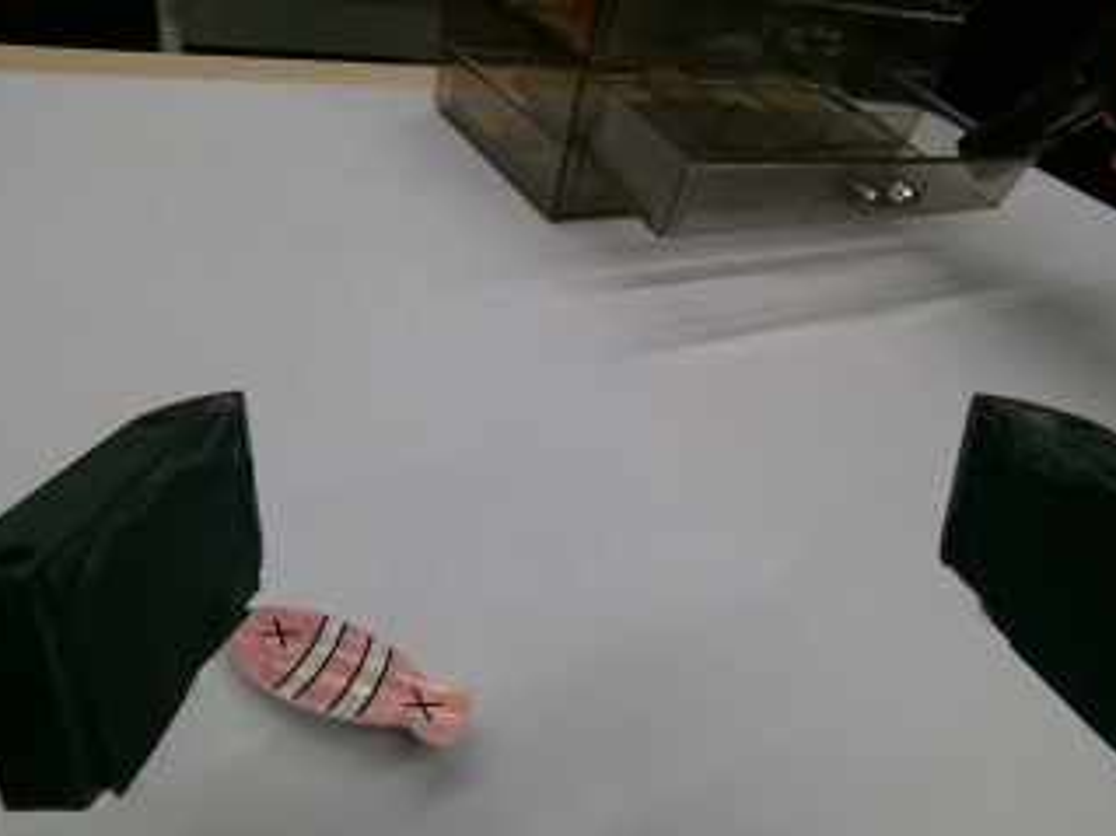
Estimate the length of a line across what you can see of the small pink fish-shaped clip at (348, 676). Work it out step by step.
Real span ≈ 1.8 cm
Endpoints: (335, 715), (363, 632)
Span in pixels = √((363 − 335)² + (715 − 632)²) = 88 px
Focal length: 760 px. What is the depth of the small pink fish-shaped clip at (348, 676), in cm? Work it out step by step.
Distance = focal length × real span ÷ span in pixels = 760 × 1.8 ÷ 88 = 15.5 cm
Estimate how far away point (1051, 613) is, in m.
0.080
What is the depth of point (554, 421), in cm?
23.6
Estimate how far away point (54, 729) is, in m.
0.062
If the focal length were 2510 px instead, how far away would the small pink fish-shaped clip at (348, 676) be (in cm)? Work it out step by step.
Distance = focal length × real span ÷ span in pixels = 2510 × 1.8 ÷ 88 = 51.3 cm
